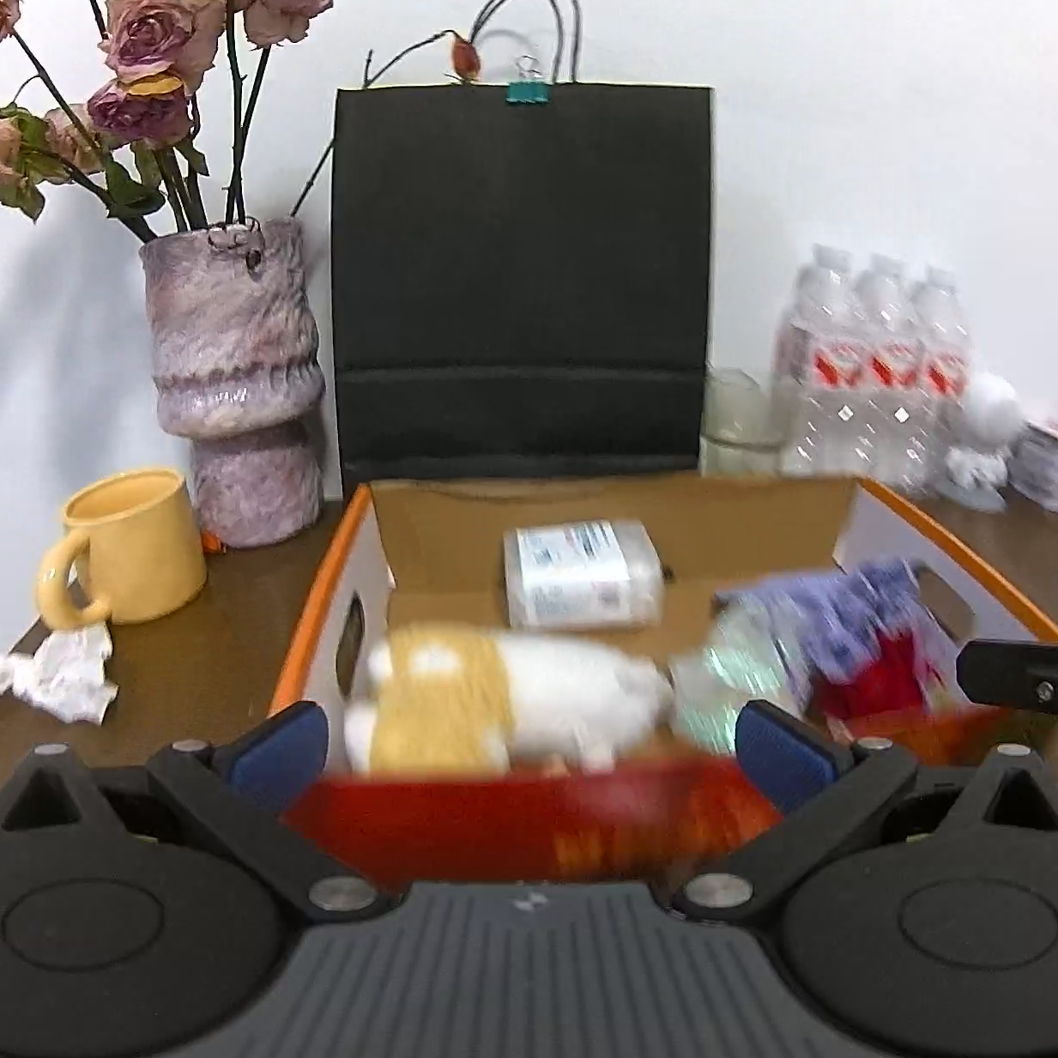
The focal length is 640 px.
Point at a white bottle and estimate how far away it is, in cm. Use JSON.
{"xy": [580, 575], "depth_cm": 33.5}
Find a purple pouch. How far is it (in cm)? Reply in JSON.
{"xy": [855, 618], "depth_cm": 25.3}
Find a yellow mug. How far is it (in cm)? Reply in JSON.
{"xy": [134, 549], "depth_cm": 34.6}
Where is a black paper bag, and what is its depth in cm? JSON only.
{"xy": [520, 292], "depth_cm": 39.4}
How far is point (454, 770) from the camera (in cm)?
19.6
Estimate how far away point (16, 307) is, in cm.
44.7
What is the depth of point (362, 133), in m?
0.341
